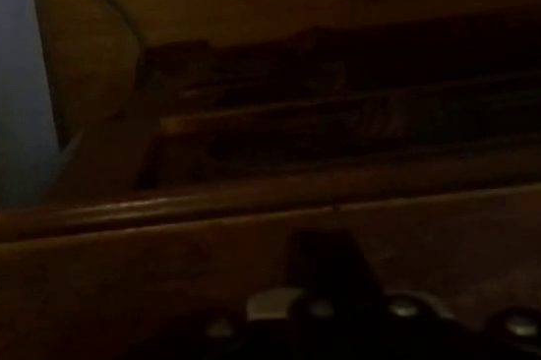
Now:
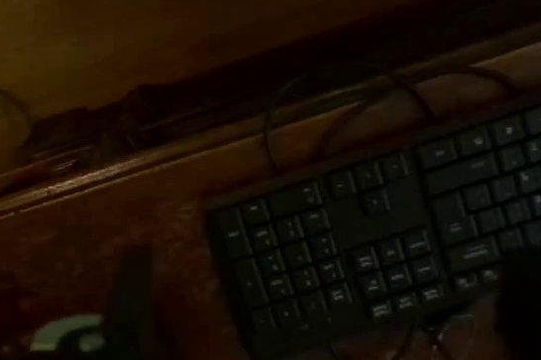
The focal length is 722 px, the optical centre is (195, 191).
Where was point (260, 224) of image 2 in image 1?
out of view
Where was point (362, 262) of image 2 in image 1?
out of view
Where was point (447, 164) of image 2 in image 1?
out of view
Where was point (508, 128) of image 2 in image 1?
out of view
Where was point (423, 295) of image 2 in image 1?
out of view
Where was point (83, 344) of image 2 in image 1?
on the gripper
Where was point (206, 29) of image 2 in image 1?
out of view
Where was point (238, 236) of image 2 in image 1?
out of view
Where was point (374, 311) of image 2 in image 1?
out of view
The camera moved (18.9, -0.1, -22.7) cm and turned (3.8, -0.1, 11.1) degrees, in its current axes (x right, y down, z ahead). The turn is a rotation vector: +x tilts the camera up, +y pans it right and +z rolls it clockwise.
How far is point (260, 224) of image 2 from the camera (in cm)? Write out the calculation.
In image 1: out of view, so can't triangulate
Depth by eye ≈ 50.4 cm
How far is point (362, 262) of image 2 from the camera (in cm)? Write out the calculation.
In image 1: out of view, so can't triangulate
Depth by eye ≈ 51.2 cm
